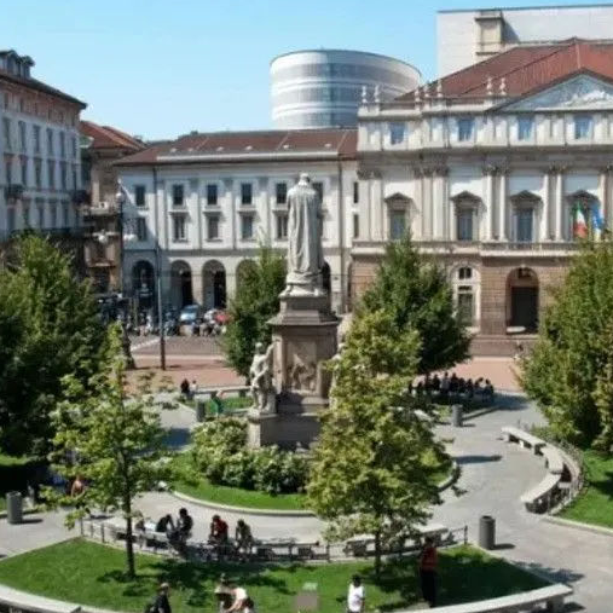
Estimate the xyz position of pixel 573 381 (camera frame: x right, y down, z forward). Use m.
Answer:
(7.19, 2.02, 25.81)

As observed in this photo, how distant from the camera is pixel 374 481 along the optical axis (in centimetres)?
1899

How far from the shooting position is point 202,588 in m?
20.1

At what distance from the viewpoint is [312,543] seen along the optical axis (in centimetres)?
2222

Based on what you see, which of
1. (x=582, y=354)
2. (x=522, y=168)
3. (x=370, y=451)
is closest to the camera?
(x=370, y=451)

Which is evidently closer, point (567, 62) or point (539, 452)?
point (539, 452)

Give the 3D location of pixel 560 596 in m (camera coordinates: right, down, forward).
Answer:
(4.94, 5.64, 18.55)

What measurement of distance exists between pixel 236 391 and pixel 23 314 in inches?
625

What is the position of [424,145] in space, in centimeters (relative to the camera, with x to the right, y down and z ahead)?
(789, -1069, 6443)

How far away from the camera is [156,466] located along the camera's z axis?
21.0 meters

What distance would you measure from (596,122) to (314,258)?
38.4m

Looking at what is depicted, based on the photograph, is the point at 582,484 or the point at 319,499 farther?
the point at 582,484

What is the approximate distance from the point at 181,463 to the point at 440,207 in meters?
40.0

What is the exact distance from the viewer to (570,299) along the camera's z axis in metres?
30.5

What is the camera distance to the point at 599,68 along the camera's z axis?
65359 millimetres

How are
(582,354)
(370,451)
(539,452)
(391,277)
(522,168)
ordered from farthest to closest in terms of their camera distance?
(522,168) > (391,277) > (539,452) > (582,354) > (370,451)

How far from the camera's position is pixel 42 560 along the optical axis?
862 inches

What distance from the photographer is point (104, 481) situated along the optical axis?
2002 cm

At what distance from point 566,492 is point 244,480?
8.94 metres

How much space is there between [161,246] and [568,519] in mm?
58059

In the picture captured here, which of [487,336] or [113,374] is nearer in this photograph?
[113,374]

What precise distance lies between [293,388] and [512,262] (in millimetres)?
37764

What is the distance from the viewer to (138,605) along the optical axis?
19.3 meters
